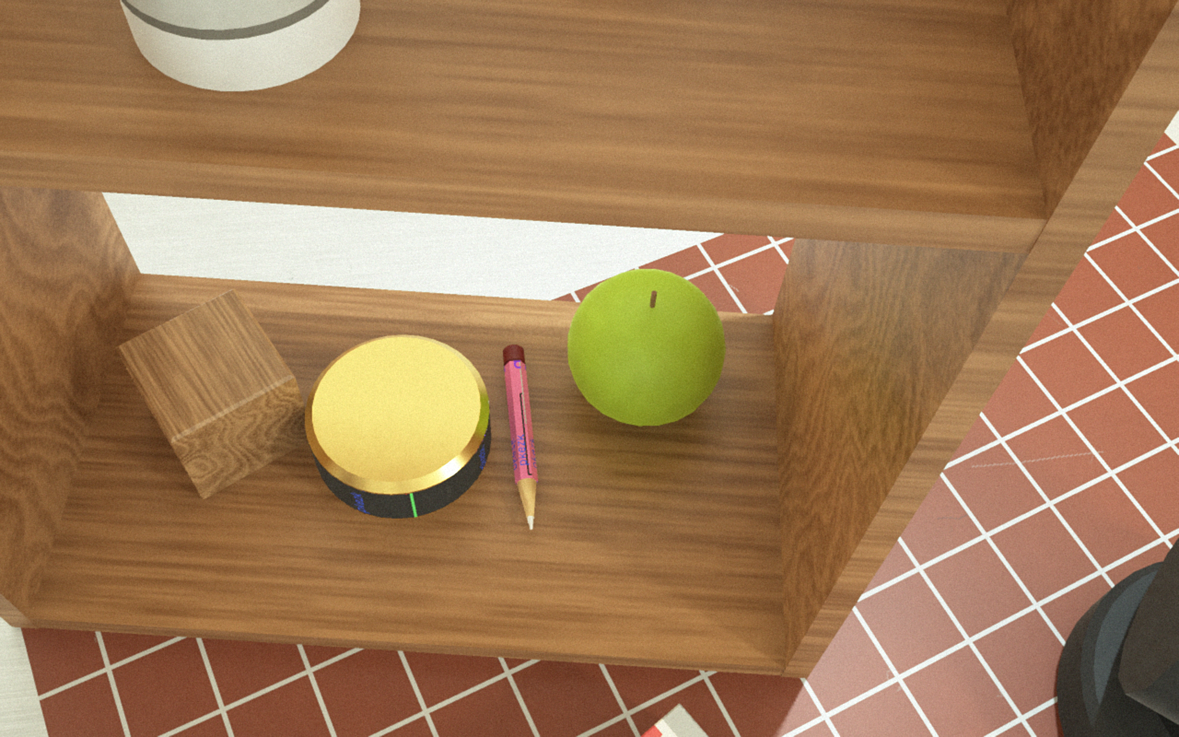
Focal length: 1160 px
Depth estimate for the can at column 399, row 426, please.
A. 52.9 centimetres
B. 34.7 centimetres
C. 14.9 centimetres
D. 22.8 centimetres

A. 52.9 centimetres

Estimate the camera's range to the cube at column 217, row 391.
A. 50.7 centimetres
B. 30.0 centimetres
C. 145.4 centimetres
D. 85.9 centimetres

A. 50.7 centimetres

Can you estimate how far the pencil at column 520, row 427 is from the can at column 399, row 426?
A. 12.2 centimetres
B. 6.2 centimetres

B. 6.2 centimetres

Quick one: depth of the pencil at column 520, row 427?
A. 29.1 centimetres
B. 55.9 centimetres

B. 55.9 centimetres

